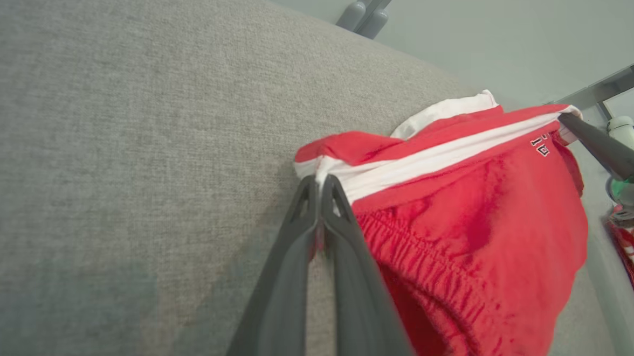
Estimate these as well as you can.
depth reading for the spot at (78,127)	9.0 cm.
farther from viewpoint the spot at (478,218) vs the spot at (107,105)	The spot at (478,218).
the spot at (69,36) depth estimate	10.0 cm.
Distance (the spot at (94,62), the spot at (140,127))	3.5 cm.
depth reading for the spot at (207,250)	9.7 cm.
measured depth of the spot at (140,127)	10.1 cm.
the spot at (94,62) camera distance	10.1 cm.
